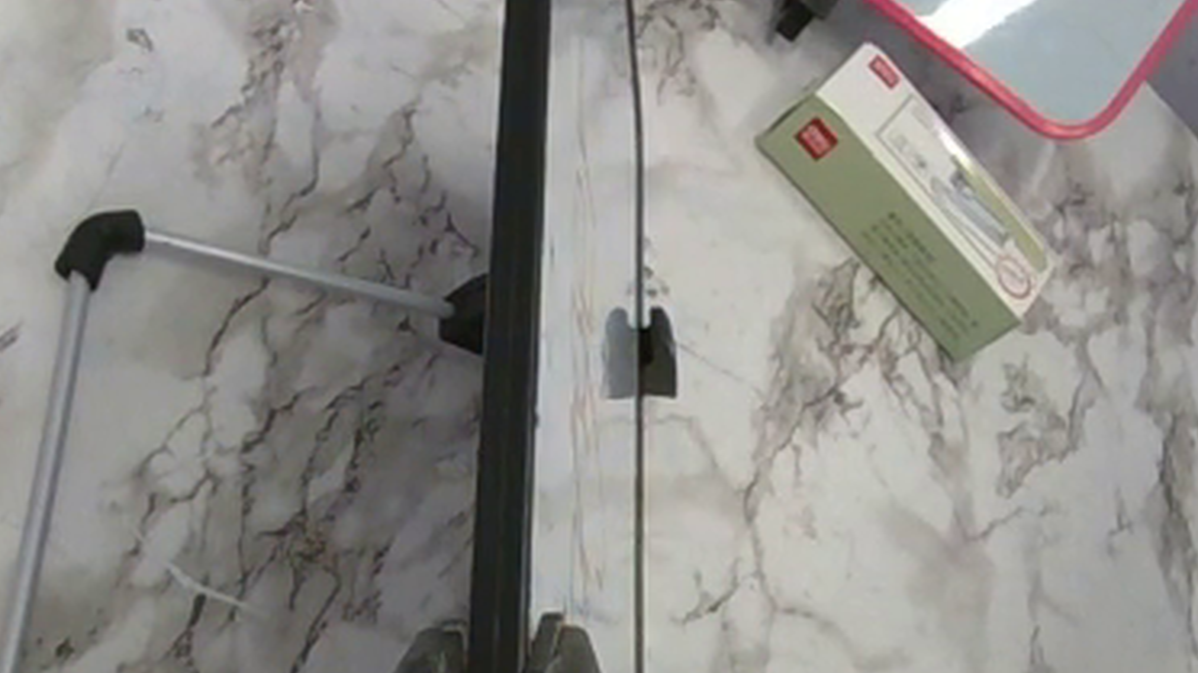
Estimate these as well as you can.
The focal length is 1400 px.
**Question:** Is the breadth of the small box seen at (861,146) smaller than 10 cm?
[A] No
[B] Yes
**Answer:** B

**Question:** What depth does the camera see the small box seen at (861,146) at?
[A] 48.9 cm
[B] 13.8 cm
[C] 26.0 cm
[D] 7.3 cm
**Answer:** A

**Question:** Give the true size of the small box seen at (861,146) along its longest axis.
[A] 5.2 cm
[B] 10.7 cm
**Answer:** B

